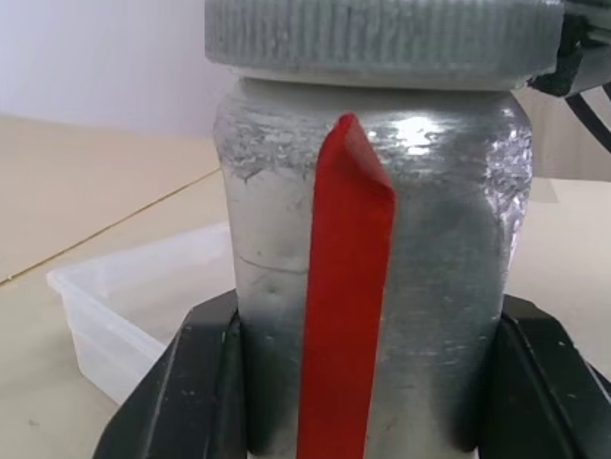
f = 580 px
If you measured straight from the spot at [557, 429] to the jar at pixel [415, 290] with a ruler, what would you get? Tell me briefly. I get 0.9 in.
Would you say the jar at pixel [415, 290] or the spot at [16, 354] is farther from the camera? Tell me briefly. The spot at [16, 354].
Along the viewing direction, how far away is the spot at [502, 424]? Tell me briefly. It's about 3.0 in away.
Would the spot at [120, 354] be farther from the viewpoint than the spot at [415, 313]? Yes.
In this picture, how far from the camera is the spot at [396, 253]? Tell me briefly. 2.6 in.
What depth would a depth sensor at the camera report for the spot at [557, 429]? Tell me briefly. The camera is 2.4 in from the spot at [557, 429].
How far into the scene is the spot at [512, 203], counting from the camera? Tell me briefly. Maybe 2.9 in.
